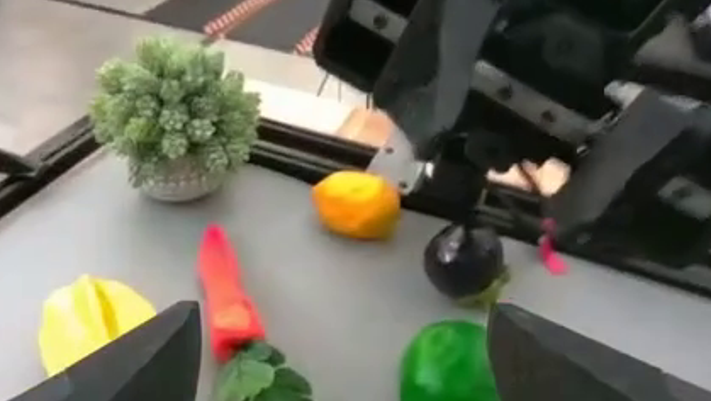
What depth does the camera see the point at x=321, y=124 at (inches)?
24.7 inches

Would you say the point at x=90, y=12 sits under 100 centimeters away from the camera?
no

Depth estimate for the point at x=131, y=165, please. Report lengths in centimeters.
44.1 centimeters

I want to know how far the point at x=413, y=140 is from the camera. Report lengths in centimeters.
17.6 centimeters

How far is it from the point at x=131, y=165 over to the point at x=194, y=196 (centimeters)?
6.8 centimeters

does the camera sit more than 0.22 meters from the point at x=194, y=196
yes

